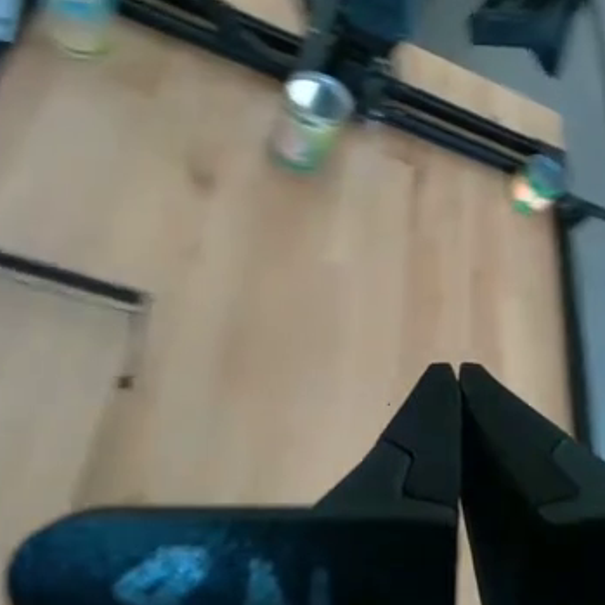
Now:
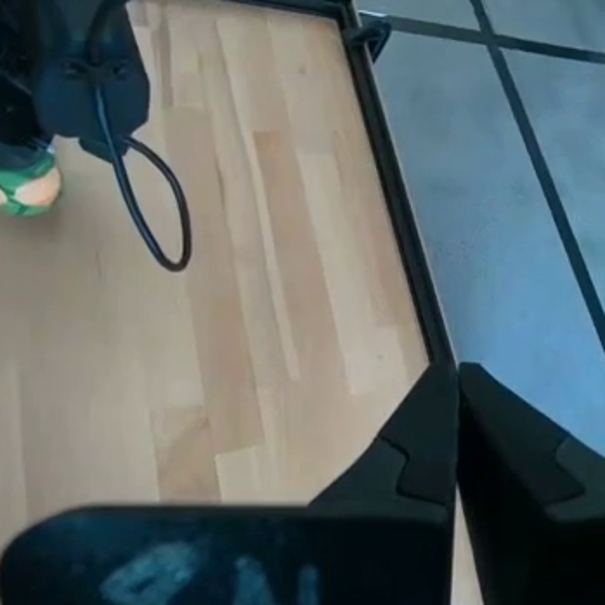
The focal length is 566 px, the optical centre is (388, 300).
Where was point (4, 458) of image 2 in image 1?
[232, 475]
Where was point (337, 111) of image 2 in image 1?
[538, 268]
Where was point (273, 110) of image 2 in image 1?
[489, 253]
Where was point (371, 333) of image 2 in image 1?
hidden
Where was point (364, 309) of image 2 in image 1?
hidden
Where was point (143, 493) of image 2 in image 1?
hidden
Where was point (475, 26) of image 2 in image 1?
out of view
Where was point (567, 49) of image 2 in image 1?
out of view
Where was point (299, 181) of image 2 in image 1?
[498, 317]
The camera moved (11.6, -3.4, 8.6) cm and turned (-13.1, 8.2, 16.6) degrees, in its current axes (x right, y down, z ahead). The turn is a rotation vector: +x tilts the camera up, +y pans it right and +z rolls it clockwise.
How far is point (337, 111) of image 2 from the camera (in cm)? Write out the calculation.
Same point in image 1: (538, 268)
Lens distortion: small
Corrected for the turn = (538, 268) rotated by (13.1, -8.2, -16.6) degrees = (425, 107)
Parallax in x = 425 - 337 = 88 px
Pixels from centre = 425 - 388 = 37 px
Depth = (focal length · move right - pixels from centre · move ahead) / parallax = (566 · 11.6 - 37 · 8.6) / 88 = (6565.6 - 318.2) / 88 = 6247.4 / 88 = 71.0 cm
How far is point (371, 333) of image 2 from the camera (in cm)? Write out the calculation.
Same point in image 1: hidden, so can't triangulate
Estimated depth ≈ 60.4 cm
